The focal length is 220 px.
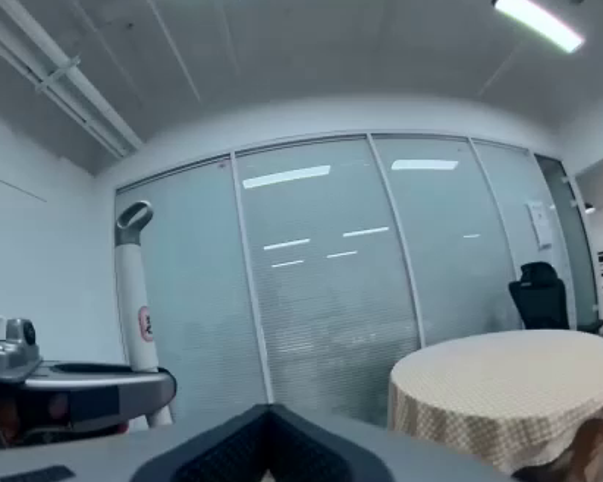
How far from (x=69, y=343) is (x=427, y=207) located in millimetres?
2745

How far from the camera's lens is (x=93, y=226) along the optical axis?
1441 mm

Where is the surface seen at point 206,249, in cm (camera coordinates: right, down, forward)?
(-67.0, 4.5, 149.2)

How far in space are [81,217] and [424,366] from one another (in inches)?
99.88

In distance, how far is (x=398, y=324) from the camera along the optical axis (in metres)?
1.414

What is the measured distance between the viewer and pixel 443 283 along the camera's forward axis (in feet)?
4.953

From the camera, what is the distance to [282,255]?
4.937 feet

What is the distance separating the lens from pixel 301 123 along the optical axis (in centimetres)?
183.8

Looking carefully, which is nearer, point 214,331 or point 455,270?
point 214,331

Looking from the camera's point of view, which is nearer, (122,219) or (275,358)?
(122,219)

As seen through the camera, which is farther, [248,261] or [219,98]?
[219,98]

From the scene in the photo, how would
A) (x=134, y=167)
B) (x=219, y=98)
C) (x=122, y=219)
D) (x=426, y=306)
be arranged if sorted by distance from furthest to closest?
(x=219, y=98), (x=134, y=167), (x=426, y=306), (x=122, y=219)

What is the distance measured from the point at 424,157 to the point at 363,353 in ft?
5.469

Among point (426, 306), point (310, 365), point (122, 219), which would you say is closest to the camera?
point (122, 219)

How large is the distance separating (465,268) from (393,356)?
2.921 ft

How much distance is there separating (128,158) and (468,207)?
2.961m

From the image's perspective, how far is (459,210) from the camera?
1704mm

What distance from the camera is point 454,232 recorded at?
1.639 meters

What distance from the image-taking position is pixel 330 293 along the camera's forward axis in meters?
1.448

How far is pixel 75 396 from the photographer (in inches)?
2.54

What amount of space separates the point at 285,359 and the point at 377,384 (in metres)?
0.669

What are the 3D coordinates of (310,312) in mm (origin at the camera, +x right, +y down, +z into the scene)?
(64, 466, 1403)

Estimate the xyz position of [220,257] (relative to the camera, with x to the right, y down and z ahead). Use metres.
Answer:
(-0.558, 0.099, 1.482)
